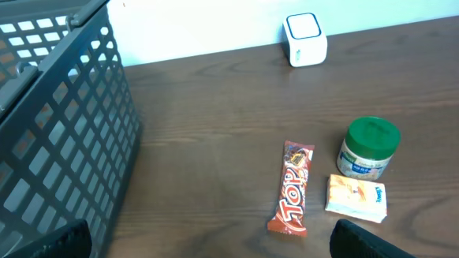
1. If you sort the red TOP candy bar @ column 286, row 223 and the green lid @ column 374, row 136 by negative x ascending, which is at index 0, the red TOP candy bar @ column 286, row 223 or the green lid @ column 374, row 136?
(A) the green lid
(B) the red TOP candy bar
(A) the green lid
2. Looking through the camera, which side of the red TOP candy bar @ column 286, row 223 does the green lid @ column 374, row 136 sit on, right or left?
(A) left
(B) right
(B) right
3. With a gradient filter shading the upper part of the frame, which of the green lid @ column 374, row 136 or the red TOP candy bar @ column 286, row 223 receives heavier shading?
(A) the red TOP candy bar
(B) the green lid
(B) the green lid
